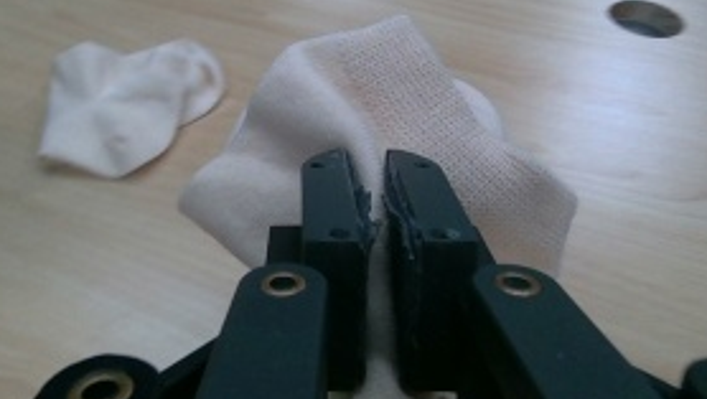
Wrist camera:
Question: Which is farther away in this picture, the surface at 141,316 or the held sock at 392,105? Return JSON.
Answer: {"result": "surface at 141,316"}

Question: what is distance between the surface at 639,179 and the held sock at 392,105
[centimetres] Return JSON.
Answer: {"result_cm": 20.2}

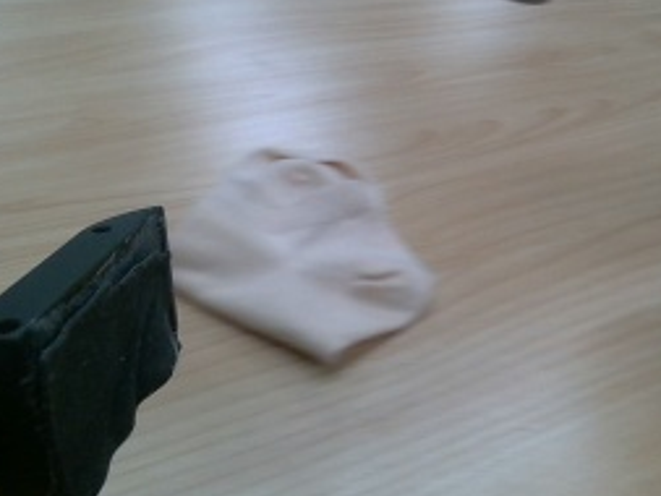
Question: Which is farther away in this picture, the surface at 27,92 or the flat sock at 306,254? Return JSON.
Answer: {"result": "surface at 27,92"}

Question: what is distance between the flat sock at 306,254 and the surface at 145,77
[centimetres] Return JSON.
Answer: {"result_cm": 17.1}

